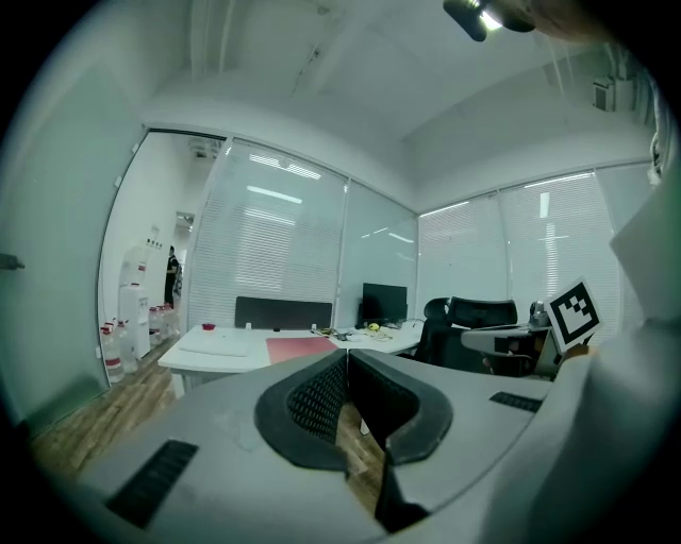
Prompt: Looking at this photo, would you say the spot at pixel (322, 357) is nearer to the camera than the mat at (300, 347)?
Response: Yes.

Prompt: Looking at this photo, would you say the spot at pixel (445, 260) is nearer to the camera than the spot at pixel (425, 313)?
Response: No.

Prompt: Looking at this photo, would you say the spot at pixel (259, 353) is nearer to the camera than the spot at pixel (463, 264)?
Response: Yes.

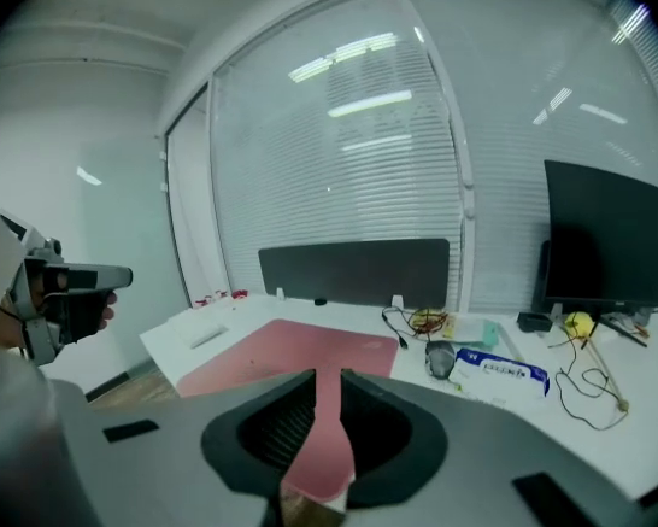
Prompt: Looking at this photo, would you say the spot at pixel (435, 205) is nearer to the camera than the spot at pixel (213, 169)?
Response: Yes.

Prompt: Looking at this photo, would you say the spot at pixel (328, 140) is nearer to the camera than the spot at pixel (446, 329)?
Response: No.

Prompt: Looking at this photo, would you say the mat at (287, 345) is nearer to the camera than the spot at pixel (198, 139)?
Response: Yes.

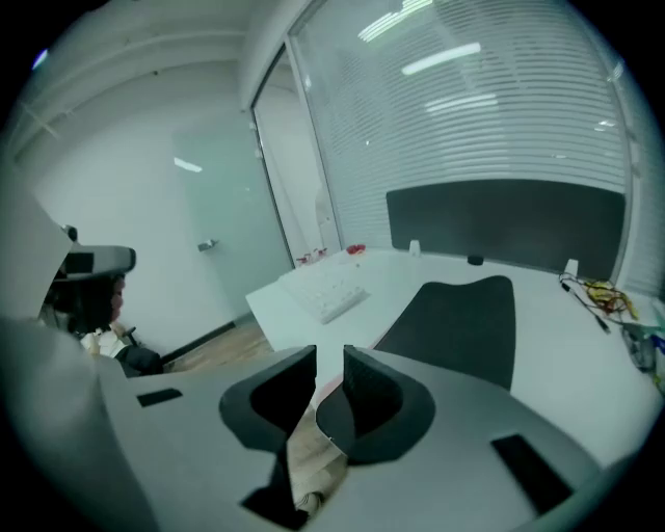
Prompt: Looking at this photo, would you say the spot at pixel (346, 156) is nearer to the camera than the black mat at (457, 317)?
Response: No.

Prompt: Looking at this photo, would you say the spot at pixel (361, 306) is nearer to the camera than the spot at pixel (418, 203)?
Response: Yes.

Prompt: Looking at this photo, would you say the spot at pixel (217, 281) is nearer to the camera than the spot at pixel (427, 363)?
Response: No.

